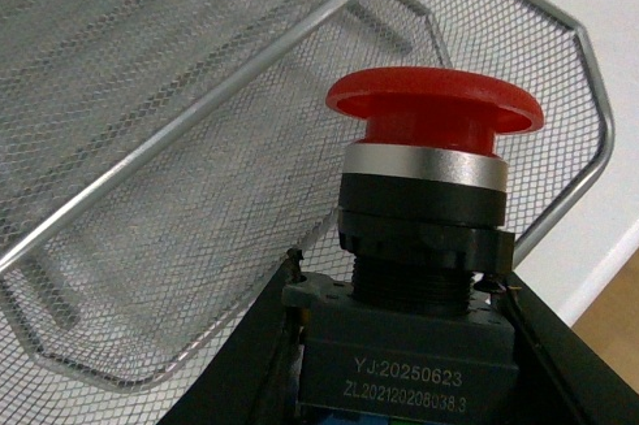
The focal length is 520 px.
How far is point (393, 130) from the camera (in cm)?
8.4
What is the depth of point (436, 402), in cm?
7.4
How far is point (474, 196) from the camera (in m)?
0.081
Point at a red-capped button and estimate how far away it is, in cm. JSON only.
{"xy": [431, 107], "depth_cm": 8.2}
